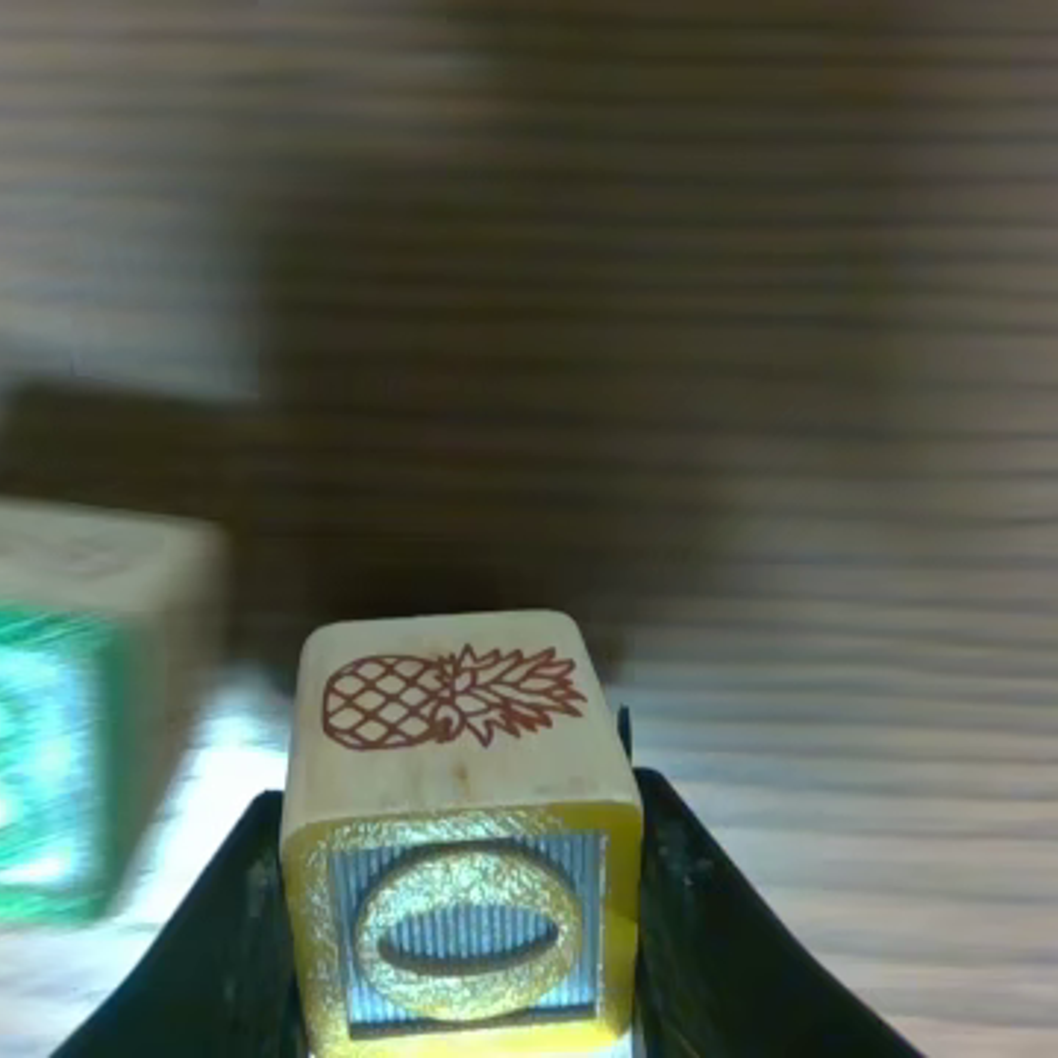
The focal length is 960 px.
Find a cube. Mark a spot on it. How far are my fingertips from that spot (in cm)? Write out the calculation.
Where the fingertips would meet: pixel (435, 875), depth ≈ 9.5 cm
Cube: pixel (462, 806), depth ≈ 7.9 cm
Forward = object depth - fingertip depth = 7.9 - 9.5 = -1.6 cm
Right of the fingertips ≈ 0.2 cm
Down from the fingertips ≈ -1.2 cm
Straight-line distance = √(forward² + right² + down²) = √((-1.6)² + 0.2² + (-1.2)²) = 2.0 cm
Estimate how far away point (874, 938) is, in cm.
12.2
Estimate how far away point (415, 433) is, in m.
0.10
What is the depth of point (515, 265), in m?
0.10
